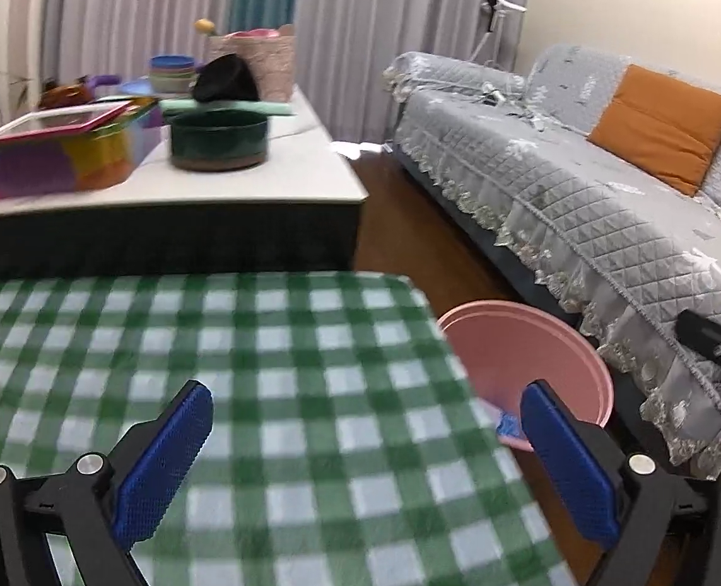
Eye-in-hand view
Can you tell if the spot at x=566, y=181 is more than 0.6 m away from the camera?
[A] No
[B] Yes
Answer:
[B]
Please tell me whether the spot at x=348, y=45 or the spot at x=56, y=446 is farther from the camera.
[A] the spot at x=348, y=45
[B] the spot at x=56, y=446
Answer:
[A]
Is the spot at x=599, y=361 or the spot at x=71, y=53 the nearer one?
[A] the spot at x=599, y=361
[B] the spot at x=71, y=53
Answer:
[A]
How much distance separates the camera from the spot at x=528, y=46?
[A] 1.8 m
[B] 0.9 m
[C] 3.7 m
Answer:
[A]
